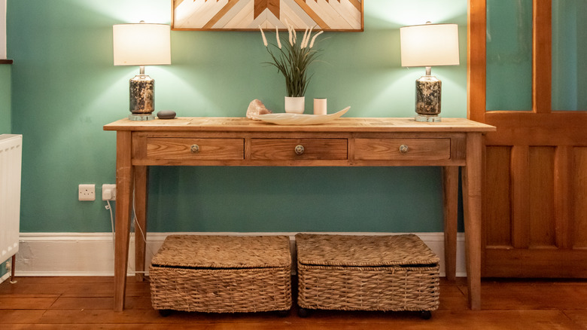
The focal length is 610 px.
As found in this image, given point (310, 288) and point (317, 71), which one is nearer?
point (310, 288)

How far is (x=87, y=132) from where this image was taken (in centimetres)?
297

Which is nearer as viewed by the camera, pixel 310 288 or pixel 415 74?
pixel 310 288

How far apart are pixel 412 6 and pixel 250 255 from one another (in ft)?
4.66

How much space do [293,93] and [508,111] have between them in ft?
3.45

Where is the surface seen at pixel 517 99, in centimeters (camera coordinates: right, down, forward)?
(109, -32, 295)

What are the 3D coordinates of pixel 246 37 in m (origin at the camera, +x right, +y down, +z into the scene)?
(-0.23, -0.62, 2.93)

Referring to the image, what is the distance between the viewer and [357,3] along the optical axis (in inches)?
114

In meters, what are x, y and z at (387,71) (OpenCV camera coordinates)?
(0.46, -0.45, 2.95)

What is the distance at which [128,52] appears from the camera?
2645 millimetres

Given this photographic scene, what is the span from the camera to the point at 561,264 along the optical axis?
2.99 m

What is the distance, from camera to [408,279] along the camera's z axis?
8.18 feet

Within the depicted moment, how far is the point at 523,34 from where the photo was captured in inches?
115

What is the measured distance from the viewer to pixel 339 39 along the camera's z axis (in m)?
2.94

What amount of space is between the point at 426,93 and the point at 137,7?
1420mm

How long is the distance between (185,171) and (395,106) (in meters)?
1.08

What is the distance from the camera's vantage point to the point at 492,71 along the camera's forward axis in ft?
9.68

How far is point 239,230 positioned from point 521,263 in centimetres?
141

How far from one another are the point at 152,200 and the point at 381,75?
129 centimetres

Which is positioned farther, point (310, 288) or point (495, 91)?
point (495, 91)

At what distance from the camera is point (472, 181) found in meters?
2.53
